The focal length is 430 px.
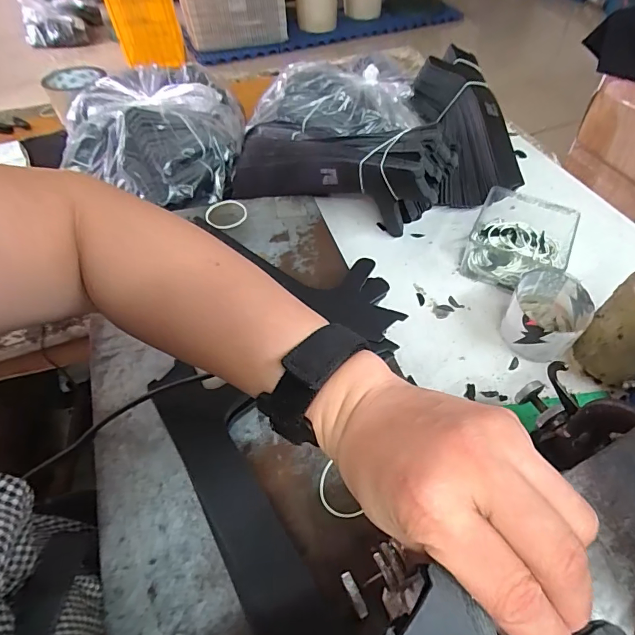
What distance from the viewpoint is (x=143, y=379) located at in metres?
0.393

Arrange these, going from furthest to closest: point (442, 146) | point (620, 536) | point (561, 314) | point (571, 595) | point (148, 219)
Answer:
point (442, 146) → point (561, 314) → point (148, 219) → point (620, 536) → point (571, 595)

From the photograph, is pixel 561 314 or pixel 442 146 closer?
pixel 561 314

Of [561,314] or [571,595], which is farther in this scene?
[561,314]

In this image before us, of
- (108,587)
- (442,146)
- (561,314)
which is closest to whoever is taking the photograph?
(108,587)

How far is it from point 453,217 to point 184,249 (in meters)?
0.354

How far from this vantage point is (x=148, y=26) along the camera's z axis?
2.391 meters

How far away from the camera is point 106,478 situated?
341mm

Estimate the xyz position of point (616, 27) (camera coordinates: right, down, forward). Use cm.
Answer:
(88.0, -85.4, 115.5)

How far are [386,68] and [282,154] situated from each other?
0.306 metres

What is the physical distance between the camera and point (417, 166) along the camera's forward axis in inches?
16.02

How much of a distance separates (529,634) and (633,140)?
1.618 m

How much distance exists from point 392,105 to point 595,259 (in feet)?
1.115

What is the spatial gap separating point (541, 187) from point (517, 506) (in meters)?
0.520

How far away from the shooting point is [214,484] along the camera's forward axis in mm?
326

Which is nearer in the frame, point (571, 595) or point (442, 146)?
point (571, 595)

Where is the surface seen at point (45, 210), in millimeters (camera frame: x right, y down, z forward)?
(-137, -55, 236)

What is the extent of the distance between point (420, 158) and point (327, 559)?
1.162ft

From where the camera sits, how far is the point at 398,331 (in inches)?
16.03

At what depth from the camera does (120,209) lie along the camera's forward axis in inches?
10.11

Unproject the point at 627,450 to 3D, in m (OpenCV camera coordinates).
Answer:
(0.152, 0.065, 0.196)

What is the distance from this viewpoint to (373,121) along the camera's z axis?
1.887 feet

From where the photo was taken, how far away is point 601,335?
33.9cm
